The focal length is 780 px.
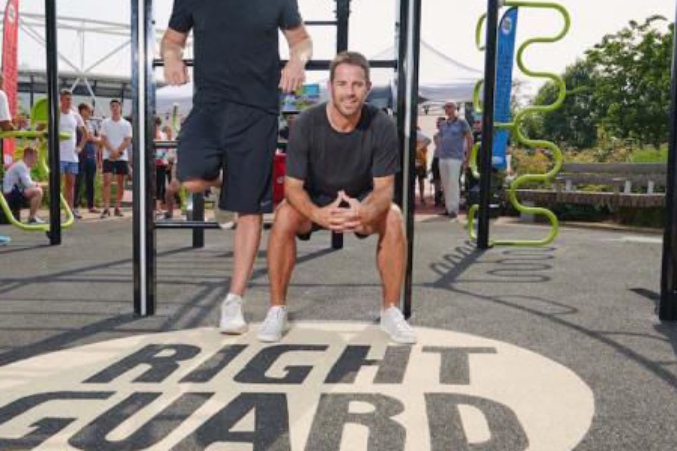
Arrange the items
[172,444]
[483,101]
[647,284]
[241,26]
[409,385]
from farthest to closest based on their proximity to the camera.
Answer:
[483,101]
[647,284]
[241,26]
[409,385]
[172,444]

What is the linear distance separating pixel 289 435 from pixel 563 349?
146 centimetres

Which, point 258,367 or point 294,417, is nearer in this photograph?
point 294,417

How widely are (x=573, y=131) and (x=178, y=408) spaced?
4251 cm

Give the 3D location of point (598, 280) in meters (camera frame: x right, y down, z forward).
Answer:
(1.55, 0.34, 4.93)

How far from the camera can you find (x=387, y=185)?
3217mm

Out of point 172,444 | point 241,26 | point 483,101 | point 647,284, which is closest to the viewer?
point 172,444

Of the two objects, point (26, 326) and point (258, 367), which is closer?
point (258, 367)

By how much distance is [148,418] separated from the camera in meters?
2.16

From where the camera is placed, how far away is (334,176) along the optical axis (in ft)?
10.7

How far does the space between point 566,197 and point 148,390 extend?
766cm

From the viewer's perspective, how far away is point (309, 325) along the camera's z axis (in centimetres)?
347

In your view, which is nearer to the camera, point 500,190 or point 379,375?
point 379,375

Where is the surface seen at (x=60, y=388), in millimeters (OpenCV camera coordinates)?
(-888, 523, 2421)

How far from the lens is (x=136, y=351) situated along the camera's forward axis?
293 cm

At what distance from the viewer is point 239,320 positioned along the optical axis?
3243 mm

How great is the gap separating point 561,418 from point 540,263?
136 inches

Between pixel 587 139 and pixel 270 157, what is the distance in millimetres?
41072

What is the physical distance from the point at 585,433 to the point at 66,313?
2450 millimetres

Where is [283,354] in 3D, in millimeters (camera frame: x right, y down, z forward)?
(-209, 488, 2954)

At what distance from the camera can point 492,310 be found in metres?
3.89

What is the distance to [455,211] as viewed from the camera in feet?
32.7

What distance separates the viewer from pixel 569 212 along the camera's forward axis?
1038cm
